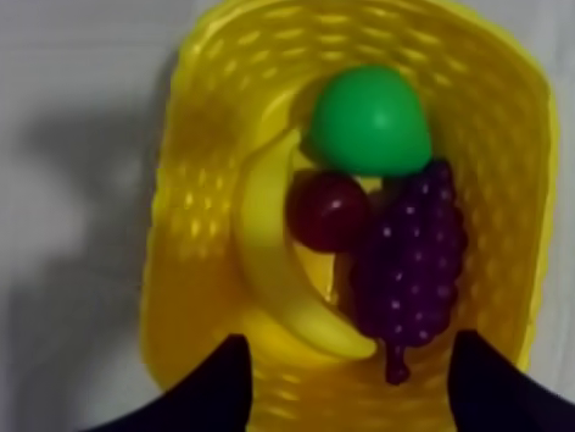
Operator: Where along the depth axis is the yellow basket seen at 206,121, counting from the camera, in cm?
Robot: 25.4 cm
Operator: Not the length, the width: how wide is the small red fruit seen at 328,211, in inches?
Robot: 2.0 in
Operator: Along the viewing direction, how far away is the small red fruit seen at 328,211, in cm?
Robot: 29.3 cm
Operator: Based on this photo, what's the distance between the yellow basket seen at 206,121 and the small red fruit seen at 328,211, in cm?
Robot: 9.3 cm
